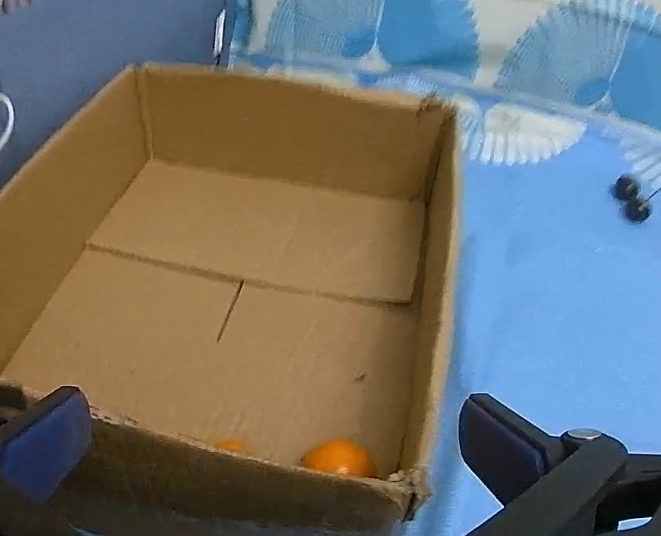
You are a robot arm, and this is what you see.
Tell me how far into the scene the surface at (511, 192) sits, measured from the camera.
Approximately 60.0 cm.
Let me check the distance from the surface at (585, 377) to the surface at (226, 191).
approx 34.0 cm
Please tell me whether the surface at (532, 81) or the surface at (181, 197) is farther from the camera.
The surface at (532, 81) is more distant.
